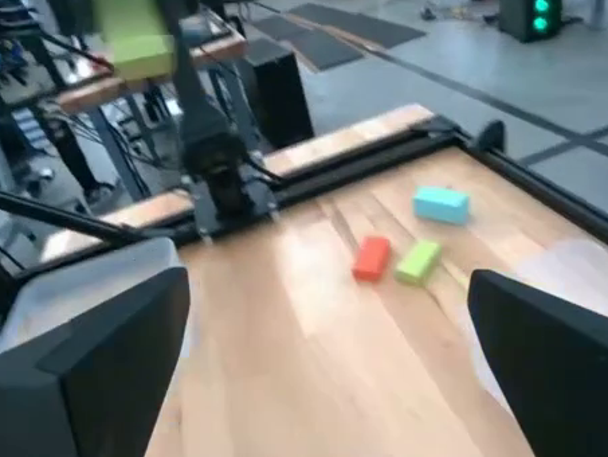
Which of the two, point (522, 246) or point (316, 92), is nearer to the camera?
point (522, 246)

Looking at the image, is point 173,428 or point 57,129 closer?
point 173,428

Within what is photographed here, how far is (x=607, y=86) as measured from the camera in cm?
243.3

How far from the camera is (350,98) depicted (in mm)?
3088

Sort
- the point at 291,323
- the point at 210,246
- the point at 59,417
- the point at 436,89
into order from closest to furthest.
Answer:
the point at 59,417 < the point at 291,323 < the point at 210,246 < the point at 436,89

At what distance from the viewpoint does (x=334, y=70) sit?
3.60 metres

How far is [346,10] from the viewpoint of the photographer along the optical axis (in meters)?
5.11

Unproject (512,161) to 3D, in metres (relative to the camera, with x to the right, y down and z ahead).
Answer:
(0.287, -0.092, 0.603)

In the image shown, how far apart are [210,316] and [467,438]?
302 mm

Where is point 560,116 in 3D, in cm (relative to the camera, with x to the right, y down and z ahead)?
(135.4, -59.4, 229.8)

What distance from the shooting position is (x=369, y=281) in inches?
19.85

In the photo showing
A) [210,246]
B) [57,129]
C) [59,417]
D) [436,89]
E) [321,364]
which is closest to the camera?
[59,417]

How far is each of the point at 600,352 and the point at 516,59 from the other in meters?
3.46

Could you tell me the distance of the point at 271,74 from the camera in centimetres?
234.7

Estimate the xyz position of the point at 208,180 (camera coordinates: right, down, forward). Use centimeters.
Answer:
(-14.1, -7.0, 62.4)

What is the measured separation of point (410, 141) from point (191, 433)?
0.53m

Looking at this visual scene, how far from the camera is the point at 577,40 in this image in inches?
118.47

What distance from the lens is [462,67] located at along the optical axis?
3.10 m

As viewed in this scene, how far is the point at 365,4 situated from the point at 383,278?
213.55 inches

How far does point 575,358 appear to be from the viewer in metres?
0.07

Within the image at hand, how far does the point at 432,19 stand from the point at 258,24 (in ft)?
7.00

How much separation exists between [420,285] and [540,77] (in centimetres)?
279.3

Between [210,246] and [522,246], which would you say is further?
[210,246]
